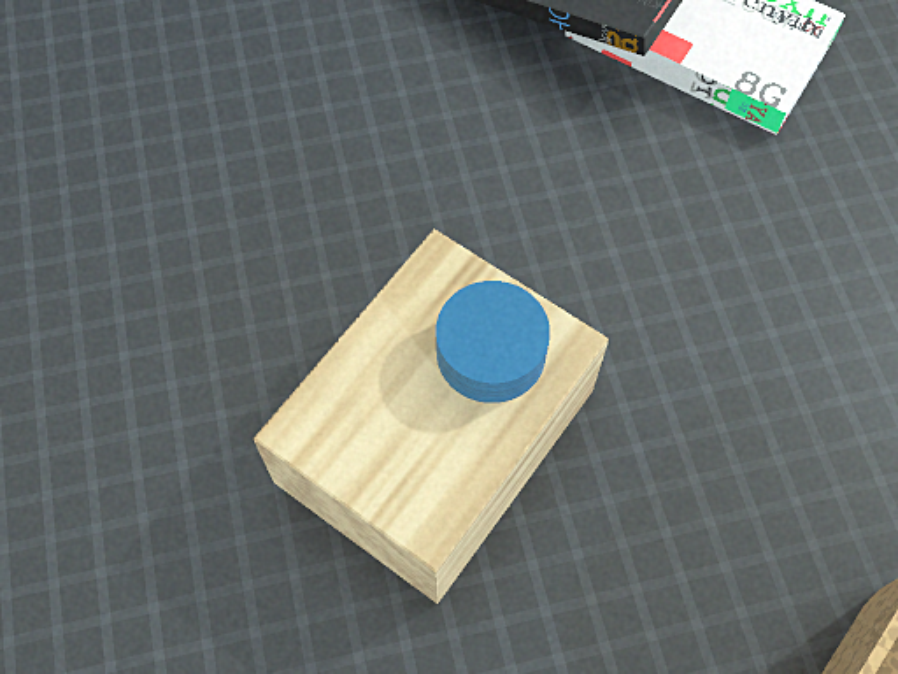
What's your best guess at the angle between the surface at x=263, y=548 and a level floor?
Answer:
~0 deg.
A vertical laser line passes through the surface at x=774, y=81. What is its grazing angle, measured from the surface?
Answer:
~90 deg.
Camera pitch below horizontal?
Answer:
~64 deg.
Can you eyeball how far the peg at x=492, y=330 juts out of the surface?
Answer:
~1.1 cm.
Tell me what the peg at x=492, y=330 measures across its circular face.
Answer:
~2.6 cm.
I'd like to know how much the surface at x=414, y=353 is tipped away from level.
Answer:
~0 deg.
